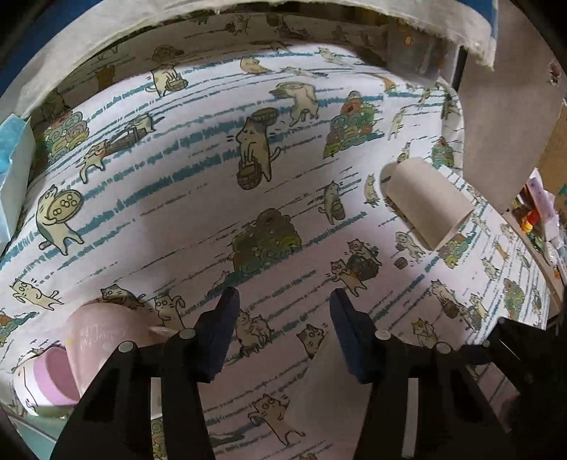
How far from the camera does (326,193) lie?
0.23 metres

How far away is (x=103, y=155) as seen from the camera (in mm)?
79

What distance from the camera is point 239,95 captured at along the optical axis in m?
0.11

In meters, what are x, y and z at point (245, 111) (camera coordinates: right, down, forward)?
(-0.021, -0.070, 0.107)

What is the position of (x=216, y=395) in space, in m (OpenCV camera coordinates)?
(-0.056, 0.133, 0.141)

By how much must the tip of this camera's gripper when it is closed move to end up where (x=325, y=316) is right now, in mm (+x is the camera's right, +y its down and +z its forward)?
(39, 37, 54)

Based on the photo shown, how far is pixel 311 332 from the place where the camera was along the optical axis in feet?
0.58

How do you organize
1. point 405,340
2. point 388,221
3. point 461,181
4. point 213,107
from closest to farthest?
point 213,107, point 405,340, point 388,221, point 461,181

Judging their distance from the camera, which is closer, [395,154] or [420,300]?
[420,300]

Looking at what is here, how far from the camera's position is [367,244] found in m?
0.23

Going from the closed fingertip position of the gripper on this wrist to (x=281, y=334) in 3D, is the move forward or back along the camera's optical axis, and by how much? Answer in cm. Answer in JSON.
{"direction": "forward", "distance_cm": 4.5}

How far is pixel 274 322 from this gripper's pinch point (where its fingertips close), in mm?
66

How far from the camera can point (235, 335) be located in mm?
173

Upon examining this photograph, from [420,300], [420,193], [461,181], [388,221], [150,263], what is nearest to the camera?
[150,263]

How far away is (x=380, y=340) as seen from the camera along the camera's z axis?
7.0cm

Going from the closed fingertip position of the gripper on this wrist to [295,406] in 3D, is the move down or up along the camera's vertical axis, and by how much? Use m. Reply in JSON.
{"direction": "down", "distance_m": 0.104}

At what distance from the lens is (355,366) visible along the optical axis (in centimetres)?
6.9

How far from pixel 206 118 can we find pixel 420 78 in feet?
0.86

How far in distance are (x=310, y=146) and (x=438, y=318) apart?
0.21 metres

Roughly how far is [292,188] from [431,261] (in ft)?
0.61

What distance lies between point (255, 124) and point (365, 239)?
17.3cm

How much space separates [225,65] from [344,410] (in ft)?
1.02

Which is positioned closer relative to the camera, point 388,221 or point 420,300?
point 420,300

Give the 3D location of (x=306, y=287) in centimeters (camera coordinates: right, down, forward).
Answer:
(2.2, 4.8, 20.1)

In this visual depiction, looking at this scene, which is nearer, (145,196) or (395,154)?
(145,196)

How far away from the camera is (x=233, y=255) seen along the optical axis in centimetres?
20.3

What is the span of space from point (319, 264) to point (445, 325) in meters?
0.16
